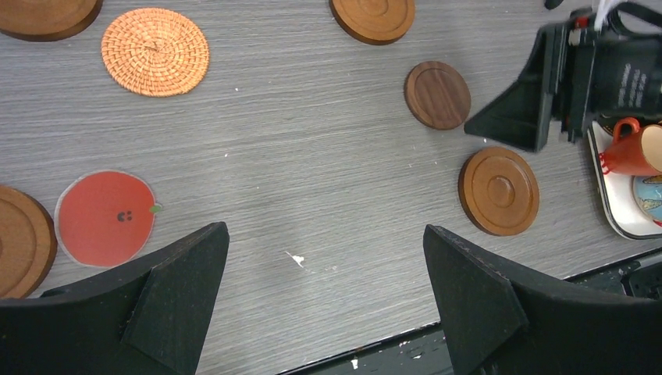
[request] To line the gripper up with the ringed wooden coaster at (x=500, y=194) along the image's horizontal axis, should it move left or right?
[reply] right
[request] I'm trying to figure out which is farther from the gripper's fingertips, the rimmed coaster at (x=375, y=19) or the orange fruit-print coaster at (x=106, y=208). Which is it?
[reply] the rimmed coaster
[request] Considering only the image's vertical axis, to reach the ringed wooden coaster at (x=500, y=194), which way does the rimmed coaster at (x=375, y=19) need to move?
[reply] down
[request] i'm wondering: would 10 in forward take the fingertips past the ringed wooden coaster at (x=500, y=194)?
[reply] yes
